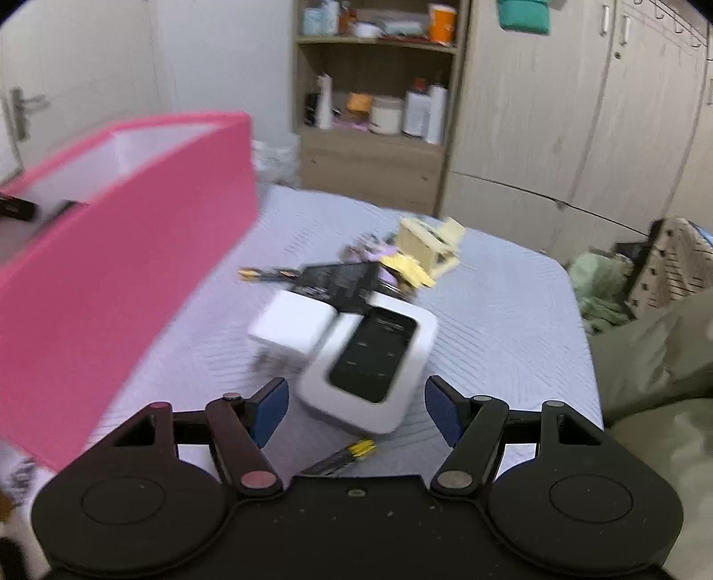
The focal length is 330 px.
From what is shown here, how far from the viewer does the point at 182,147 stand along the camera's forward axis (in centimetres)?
16.8

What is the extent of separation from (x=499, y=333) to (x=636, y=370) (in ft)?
0.958

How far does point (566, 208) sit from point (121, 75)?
1.823 metres

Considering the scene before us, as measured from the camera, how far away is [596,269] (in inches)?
33.23

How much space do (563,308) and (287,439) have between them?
0.255m

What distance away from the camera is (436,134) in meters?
0.915

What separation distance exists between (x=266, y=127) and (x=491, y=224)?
1043mm

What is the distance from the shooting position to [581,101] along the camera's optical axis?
622 mm

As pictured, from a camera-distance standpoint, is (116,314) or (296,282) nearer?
(116,314)

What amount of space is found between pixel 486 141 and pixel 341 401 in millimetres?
900

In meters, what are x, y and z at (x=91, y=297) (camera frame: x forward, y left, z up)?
(0.127, 0.134, 0.005)

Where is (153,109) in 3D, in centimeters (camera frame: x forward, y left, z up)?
(118.1, 99.9, 97.2)

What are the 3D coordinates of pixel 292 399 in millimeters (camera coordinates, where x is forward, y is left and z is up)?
(182, 37, -53)

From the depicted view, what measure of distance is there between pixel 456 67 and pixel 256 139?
968 millimetres

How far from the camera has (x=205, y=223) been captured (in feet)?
0.733

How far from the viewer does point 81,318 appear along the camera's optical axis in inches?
4.82

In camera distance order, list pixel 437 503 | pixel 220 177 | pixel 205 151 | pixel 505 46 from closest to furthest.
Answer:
1. pixel 437 503
2. pixel 205 151
3. pixel 220 177
4. pixel 505 46

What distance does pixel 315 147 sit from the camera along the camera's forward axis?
3.191 ft

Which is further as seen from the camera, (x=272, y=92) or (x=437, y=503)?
(x=272, y=92)

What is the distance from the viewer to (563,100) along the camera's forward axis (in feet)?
2.104

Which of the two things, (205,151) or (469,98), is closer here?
(205,151)

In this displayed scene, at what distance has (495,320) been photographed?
0.242 metres

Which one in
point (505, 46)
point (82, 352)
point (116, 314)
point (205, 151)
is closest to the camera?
point (82, 352)
